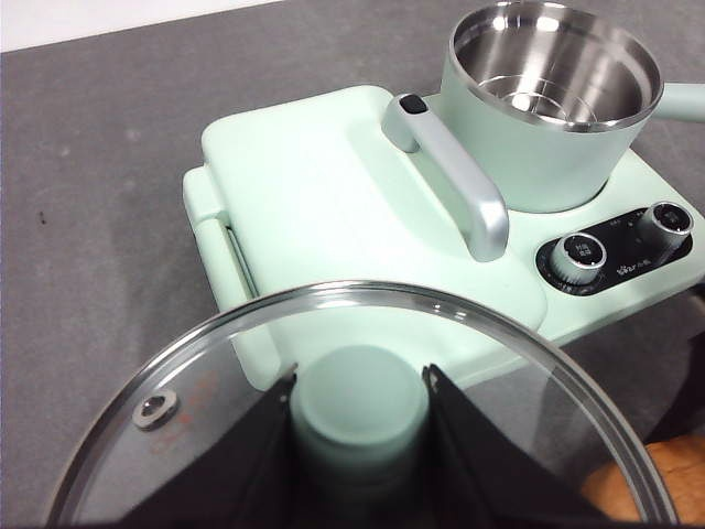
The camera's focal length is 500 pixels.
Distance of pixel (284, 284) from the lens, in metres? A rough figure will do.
Approximately 0.31 metres.
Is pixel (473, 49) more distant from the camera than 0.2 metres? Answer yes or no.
yes
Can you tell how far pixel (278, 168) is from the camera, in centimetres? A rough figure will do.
I'd say 37 centimetres.
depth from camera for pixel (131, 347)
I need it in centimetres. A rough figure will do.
The camera is 37 centimetres from pixel (131, 347).
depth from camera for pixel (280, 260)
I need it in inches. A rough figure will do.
Estimated at 13 inches.
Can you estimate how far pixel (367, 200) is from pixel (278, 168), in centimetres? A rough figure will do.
About 7 centimetres, straight-line.
